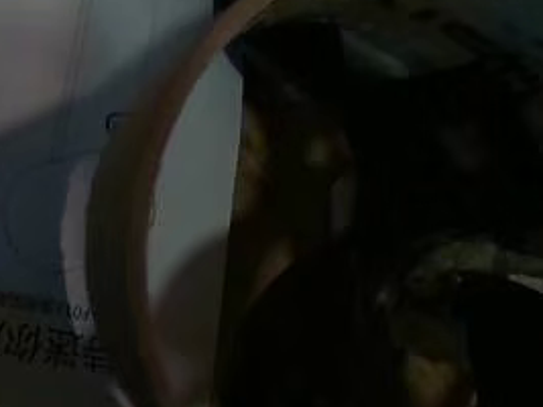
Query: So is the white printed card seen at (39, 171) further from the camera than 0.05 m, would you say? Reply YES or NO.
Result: YES
